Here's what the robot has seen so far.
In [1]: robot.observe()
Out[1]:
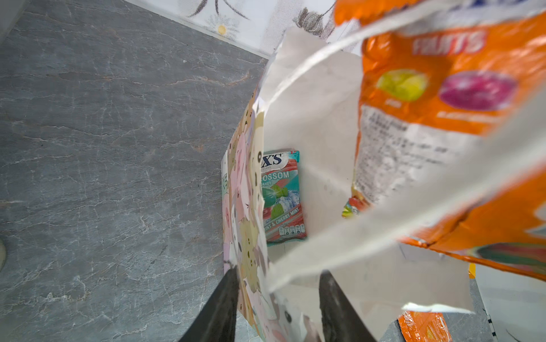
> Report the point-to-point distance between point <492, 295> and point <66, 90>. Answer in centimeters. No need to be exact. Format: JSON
{"estimate_cm": 115}
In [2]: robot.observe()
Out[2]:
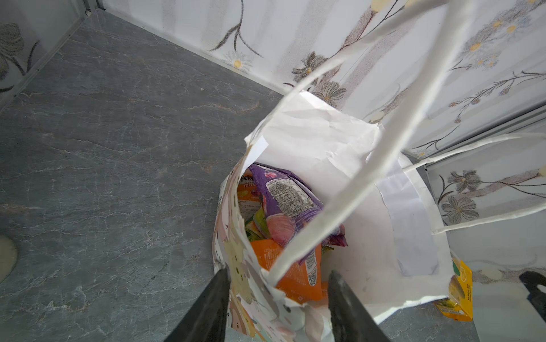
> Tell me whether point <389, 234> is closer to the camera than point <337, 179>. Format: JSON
{"estimate": true}
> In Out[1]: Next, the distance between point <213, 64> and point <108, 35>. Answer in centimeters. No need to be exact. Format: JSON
{"estimate_cm": 18}
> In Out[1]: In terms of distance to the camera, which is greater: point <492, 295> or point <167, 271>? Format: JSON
{"estimate": "point <492, 295>"}
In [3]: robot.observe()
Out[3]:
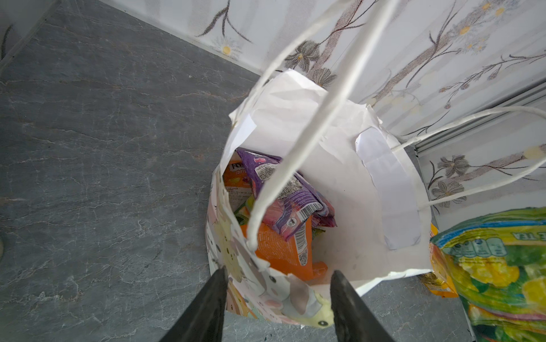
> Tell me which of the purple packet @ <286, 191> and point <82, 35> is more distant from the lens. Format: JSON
{"estimate": "point <82, 35>"}
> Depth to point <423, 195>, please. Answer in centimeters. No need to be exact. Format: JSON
{"estimate_cm": 21}
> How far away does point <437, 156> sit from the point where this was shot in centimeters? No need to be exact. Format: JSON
{"estimate_cm": 81}
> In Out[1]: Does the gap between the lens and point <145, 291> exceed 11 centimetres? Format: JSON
{"estimate": true}
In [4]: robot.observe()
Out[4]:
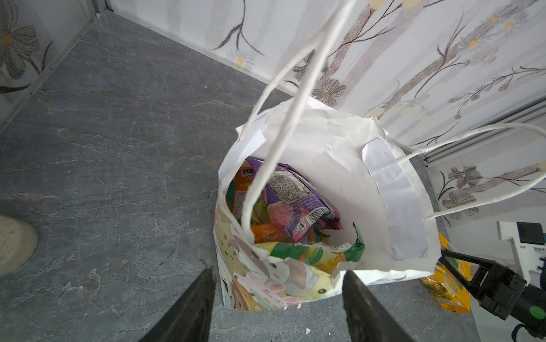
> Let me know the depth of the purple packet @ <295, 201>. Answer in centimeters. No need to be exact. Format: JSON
{"estimate_cm": 24}
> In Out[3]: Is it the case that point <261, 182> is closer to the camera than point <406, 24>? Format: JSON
{"estimate": true}
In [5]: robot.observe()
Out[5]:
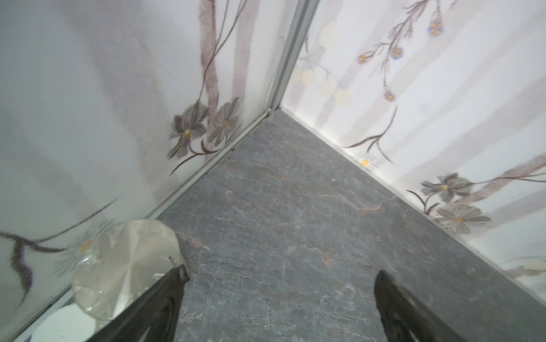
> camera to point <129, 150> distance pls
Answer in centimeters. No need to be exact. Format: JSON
{"estimate_cm": 23}
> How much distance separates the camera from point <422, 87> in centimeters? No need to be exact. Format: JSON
{"estimate_cm": 40}
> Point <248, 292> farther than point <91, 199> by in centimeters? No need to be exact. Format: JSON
{"estimate_cm": 7}
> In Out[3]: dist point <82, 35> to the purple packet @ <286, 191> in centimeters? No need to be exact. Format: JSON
{"estimate_cm": 46}
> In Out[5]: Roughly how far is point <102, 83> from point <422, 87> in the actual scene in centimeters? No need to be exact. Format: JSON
{"estimate_cm": 52}
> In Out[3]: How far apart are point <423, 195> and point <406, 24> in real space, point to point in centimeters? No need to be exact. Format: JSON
{"estimate_cm": 46}
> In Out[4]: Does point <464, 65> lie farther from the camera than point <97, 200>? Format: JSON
{"estimate": true}
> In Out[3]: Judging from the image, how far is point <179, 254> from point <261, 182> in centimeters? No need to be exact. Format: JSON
{"estimate_cm": 18}
